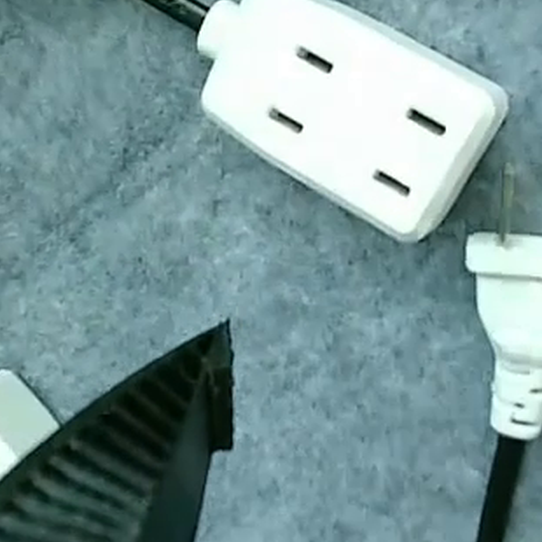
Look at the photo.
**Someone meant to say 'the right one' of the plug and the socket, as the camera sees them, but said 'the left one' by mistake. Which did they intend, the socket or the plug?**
the plug

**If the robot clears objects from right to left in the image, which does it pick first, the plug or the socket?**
the plug

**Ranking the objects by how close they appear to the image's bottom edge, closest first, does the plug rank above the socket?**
yes

